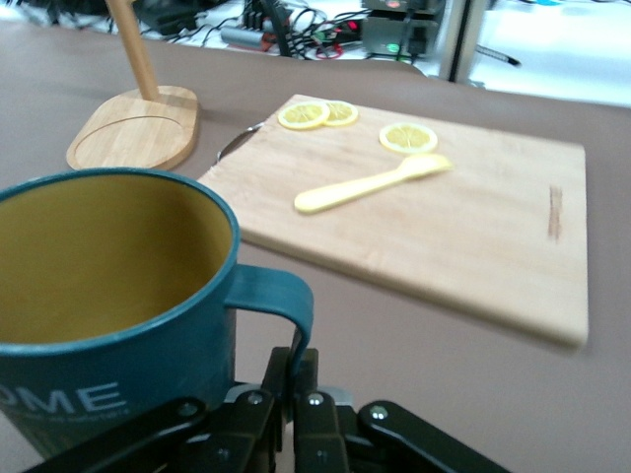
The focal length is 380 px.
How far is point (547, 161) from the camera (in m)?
0.367
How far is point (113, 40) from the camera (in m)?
0.727
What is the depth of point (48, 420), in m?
0.097
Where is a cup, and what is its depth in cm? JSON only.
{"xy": [123, 281], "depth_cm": 15.5}
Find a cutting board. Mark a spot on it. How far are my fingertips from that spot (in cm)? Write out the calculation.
Where the fingertips would meet: at (294, 385), depth ~ 16.4 cm
Cutting board: at (483, 238), depth ~ 29.6 cm
Ahead = object depth - fingertip depth = 29.6 - 16.4 = 13.2 cm
Right of the fingertips ~ 13.8 cm
Down from the fingertips ~ -6.4 cm
Total distance = sqrt(ahead**2 + right**2 + down**2) = sqrt(13.2**2 + 13.8**2 + (-6.4)**2) = 20.1 cm
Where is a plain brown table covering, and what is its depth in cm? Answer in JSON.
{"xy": [539, 406], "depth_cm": 22.1}
